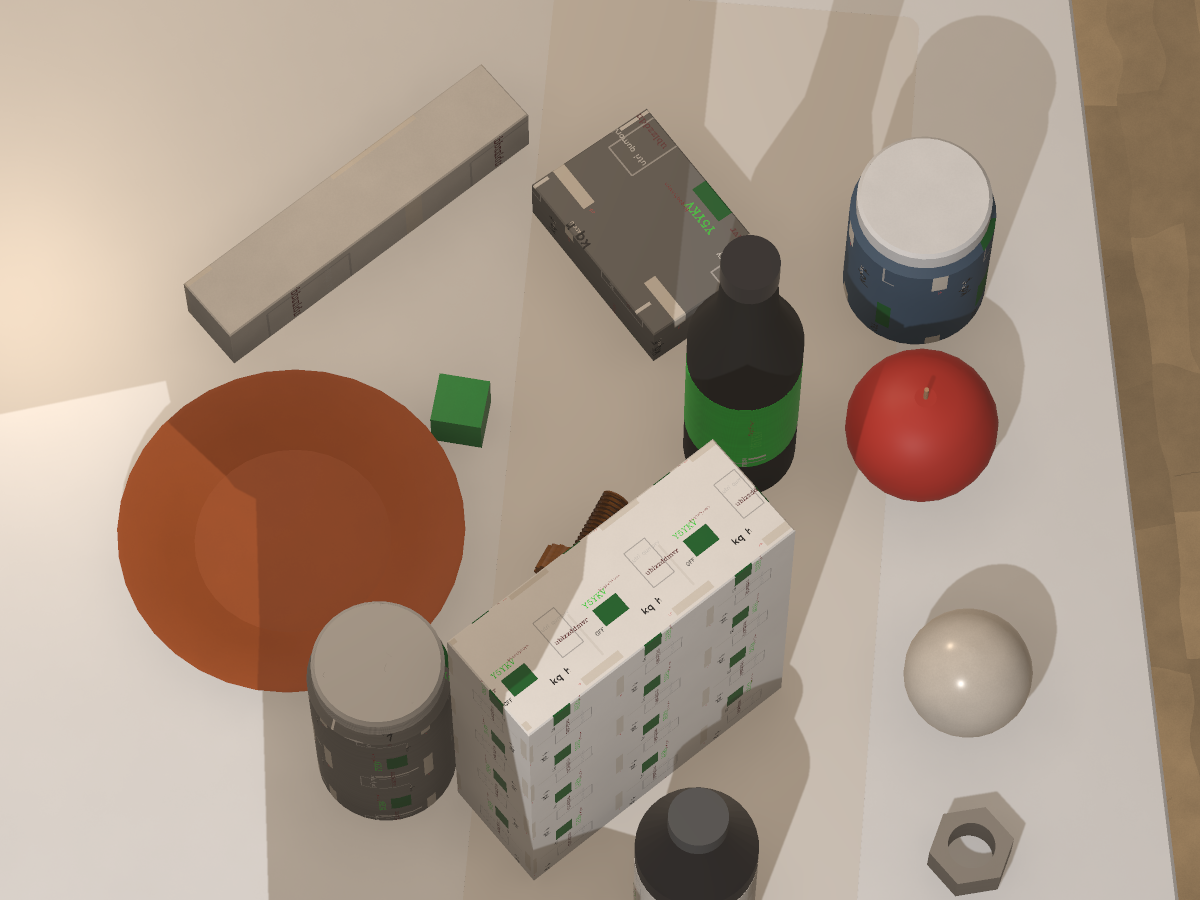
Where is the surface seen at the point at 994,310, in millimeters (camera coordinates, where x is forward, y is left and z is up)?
(2892, -213, 75)

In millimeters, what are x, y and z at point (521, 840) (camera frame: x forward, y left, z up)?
(2728, 40, -199)

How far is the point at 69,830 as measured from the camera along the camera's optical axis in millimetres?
2777

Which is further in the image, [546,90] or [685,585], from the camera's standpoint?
[546,90]

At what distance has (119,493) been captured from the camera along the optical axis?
2850 millimetres

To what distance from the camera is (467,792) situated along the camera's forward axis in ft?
9.070

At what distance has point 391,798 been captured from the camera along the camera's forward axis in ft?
8.994

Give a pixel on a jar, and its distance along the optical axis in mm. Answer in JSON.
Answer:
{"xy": [919, 240], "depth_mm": 2786}

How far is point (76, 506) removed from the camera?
284.7cm

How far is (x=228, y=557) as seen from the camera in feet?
9.290

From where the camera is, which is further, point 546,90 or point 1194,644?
point 1194,644

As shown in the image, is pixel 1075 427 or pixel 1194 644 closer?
pixel 1075 427

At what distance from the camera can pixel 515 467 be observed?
2.856 metres

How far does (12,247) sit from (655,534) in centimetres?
48.4

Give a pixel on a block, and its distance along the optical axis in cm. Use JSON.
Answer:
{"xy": [460, 410], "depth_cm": 283.9}

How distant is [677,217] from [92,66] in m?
0.340

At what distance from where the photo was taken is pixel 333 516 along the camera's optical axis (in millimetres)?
2841

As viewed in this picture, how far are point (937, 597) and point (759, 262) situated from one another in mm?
266

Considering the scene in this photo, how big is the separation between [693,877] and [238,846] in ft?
0.877
